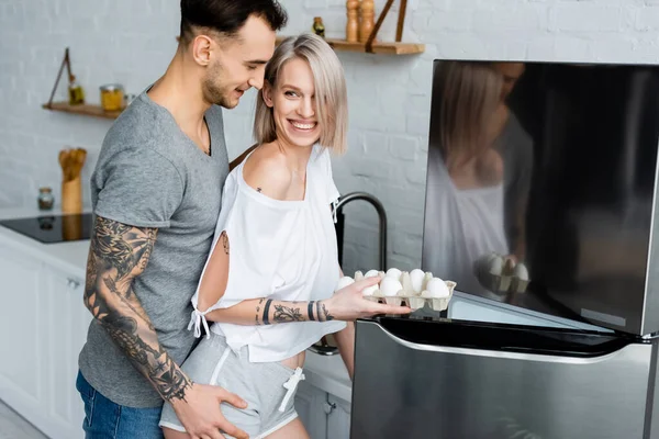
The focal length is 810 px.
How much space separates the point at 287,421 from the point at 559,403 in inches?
23.0

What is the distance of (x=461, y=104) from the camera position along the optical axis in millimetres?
1414

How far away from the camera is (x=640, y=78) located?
1.20 meters

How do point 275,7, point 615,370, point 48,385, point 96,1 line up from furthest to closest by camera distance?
1. point 96,1
2. point 48,385
3. point 275,7
4. point 615,370

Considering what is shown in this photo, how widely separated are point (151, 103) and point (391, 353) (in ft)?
1.90

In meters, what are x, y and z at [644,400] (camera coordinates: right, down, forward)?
(0.45, 0.26, 1.17)

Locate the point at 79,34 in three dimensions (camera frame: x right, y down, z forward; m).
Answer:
(-1.09, -0.81, 3.54)

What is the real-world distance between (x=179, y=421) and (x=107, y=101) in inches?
82.5

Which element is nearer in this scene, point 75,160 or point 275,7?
point 275,7

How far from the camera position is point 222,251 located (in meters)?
1.41

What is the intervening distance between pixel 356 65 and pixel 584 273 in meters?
1.27

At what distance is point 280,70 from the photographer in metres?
1.44

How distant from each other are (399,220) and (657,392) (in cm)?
120

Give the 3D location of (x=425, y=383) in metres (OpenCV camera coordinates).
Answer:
(0.15, 0.25, 1.25)

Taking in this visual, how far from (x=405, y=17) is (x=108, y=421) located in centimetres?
132

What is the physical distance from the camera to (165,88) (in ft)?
4.61

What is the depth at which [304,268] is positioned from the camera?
4.80ft

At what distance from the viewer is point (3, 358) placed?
10.2ft

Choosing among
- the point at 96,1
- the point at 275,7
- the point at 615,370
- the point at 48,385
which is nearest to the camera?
the point at 615,370

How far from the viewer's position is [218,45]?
1.36m

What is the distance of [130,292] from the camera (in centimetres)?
137

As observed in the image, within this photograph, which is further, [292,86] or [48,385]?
[48,385]

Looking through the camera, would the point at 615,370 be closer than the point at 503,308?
Yes
